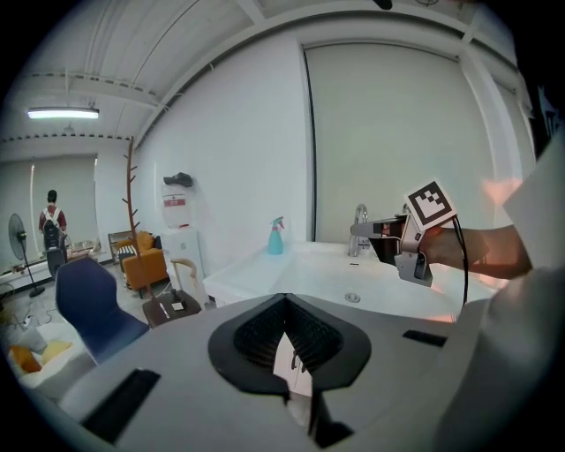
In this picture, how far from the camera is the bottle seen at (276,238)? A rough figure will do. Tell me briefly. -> Estimated at 28 in.
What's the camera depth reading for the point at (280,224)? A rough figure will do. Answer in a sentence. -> The camera is 32 in from the point at (280,224).
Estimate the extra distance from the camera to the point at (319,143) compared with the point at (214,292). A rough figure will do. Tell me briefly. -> Roughly 17 in.
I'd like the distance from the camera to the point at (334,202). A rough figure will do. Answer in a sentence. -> It's roughly 32 in from the lens.
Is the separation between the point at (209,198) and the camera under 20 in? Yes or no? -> no
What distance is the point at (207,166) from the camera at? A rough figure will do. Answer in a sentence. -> It's roughly 40 in from the lens.
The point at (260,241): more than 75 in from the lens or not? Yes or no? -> no
